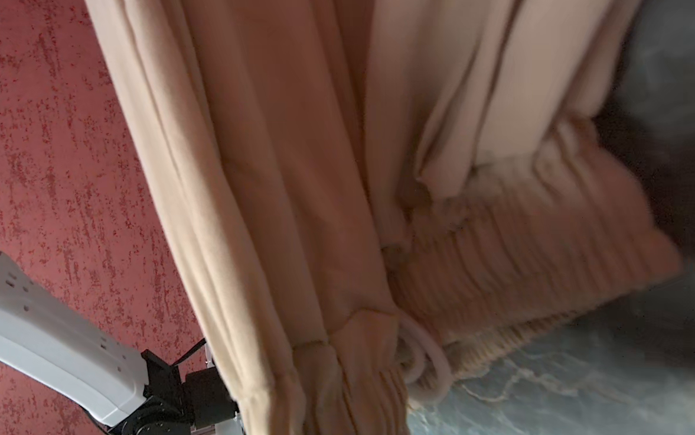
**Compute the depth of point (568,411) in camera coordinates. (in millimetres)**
118mm

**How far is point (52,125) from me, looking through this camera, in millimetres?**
597mm

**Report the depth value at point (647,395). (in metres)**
0.101m

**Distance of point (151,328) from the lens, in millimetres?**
704mm

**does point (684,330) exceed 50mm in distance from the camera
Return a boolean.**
True

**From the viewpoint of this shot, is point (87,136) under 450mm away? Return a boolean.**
False

